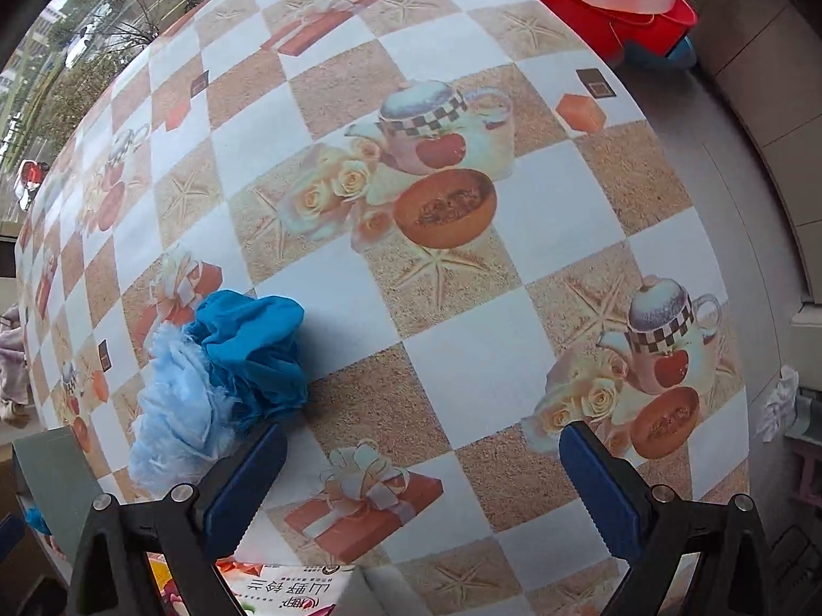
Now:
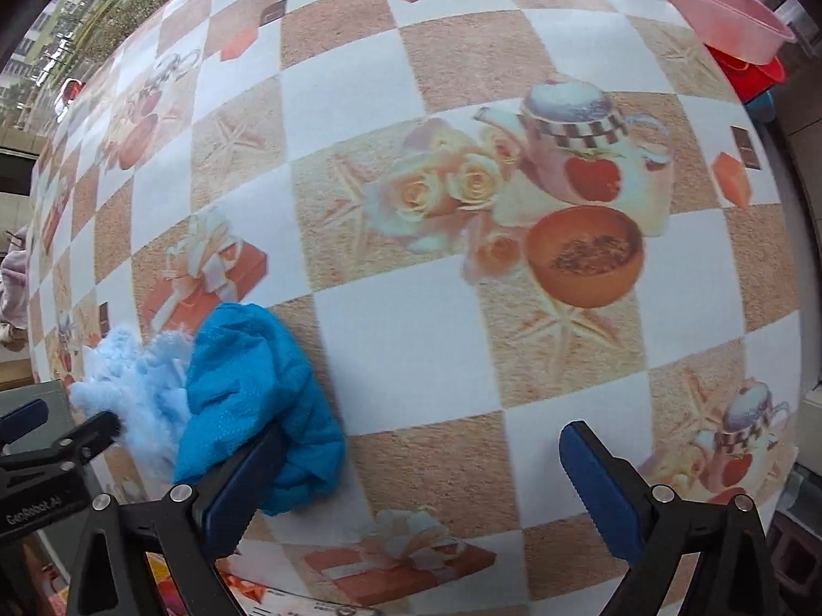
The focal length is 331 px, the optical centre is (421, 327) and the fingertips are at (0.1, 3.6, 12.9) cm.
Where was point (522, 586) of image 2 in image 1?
[480, 516]
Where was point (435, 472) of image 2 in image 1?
[363, 405]
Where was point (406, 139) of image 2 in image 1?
[300, 163]
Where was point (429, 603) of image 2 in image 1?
[401, 549]
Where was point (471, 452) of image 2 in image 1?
[386, 381]
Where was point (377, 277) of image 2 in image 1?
[294, 264]
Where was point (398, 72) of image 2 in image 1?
[290, 115]
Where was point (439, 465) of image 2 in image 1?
[365, 398]
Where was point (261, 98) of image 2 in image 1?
[200, 156]
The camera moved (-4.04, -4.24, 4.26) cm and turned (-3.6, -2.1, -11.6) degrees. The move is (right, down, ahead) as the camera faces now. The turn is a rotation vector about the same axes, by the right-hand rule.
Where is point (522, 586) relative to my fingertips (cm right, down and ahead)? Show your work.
Match in image 1: (480, 516)
Lens distortion: too large to triangulate
Depth ~ 14.7 cm
Right of the camera ~ 6.0 cm
Down from the camera ~ 15.5 cm
Offset = (right, down, depth) - fingertips = (6.0, 15.5, 14.7) - (0.1, 3.6, 12.9) = (5.9, 11.9, 1.8) cm
Would closing now pinch that exact spot? no
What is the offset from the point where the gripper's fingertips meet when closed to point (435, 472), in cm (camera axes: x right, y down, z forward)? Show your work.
Match in image 1: (363, 405)
Lens distortion: small
With the camera's turn undone = (363, 405) rotated by (3.6, 2.1, 11.6) degrees = (364, 371)
Disparity in y = 371 - 472 = -101 px
Pixels from centre = 371 - 327 = 44 px
Depth = (focal length * move down - pixels from centre * move ahead) / disparity = (331 * (-4.24) - 44 * 4.26) / (-101) = (-1403.44 - 187.44) / (-101) = -1590.88 / (-101) = 15.8 cm
Right of the camera ~ 0.7 cm
Down from the camera ~ 7.3 cm
Offset = (right, down, depth) - fingertips = (0.7, 7.3, 15.8) - (0.1, 3.6, 12.9) = (0.6, 3.7, 2.9) cm
Would closing now pinch that exact spot? no
